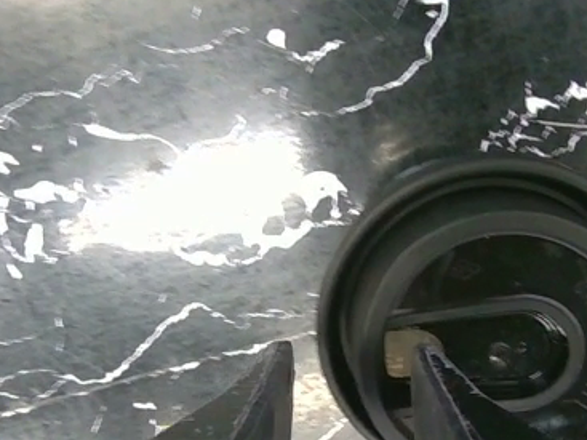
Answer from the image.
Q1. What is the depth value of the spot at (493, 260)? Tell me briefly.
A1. Around 139 millimetres.

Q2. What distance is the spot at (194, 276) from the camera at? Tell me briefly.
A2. Looks like 259 millimetres.

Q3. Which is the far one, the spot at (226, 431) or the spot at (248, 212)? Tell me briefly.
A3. Probably the spot at (248, 212).

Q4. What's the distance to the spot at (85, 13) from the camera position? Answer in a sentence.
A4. I'd estimate 238 millimetres.

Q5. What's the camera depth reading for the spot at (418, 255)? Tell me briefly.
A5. About 137 millimetres from the camera.

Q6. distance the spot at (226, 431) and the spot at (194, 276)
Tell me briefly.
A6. Close to 172 millimetres.

